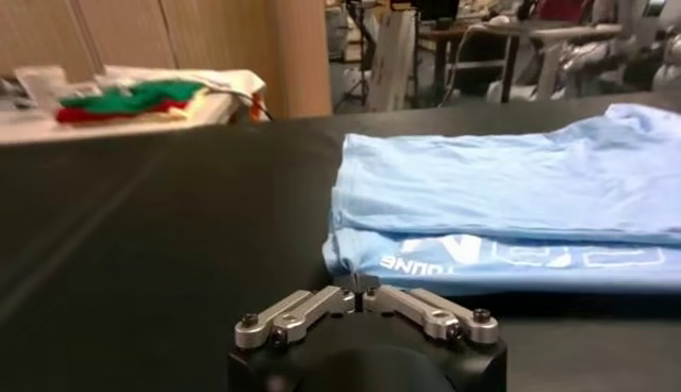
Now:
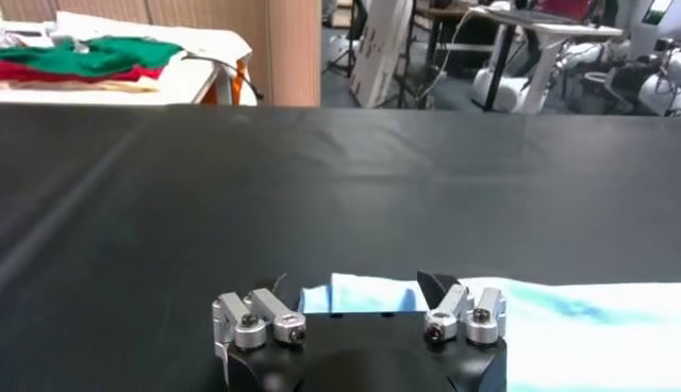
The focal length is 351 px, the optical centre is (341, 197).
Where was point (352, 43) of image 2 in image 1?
[364, 73]
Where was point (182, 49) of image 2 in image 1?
[204, 85]
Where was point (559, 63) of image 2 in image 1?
[565, 66]
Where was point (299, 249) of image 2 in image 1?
[296, 213]
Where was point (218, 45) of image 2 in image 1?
[235, 81]
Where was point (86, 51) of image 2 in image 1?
[129, 94]
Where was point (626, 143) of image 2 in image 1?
[598, 116]
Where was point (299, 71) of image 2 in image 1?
[312, 101]
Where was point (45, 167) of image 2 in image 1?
[101, 177]
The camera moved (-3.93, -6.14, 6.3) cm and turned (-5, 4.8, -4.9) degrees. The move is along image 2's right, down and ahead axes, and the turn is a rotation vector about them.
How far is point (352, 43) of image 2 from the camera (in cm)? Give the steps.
Match in image 1: (364, 73)
Lens distortion: small
Without the rotation = (364, 73) rotated by (5, -4.8, 4.9) degrees = (347, 39)
Parallax in x = 347 − 352 = -5 px, too small to triangulate
Estimated depth ≈ 328.1 cm
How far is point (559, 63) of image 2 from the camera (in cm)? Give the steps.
Match in image 1: (565, 66)
Lens distortion: small
Without the rotation = (565, 66) rotated by (5, -4.8, 4.9) degrees = (544, 56)
Parallax in x = 544 − 559 = -15 px
Pixels from centre = 544 − 341 = 203 px
Depth = (focal length × move right − pixels from centre × move ahead) / parallax = (351 × (-3.93) − 203 × 6.3) / (-15) = (-1379.43 − 1278.9) / (-15) = -2658.33 / (-15) = 177.2 cm
